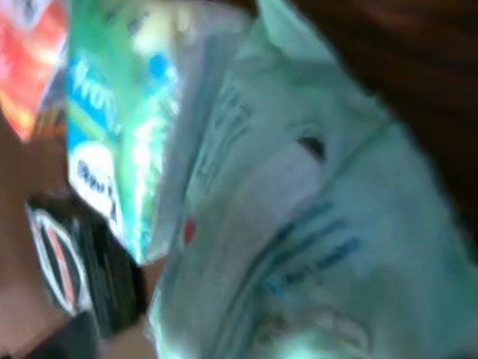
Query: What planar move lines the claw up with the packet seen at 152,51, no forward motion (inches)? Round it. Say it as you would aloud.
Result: one inch to the left, three inches up
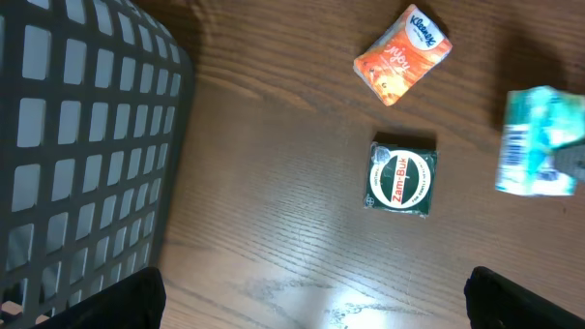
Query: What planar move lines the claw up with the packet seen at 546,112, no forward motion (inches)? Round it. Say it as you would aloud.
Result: seven inches to the right, one inch up
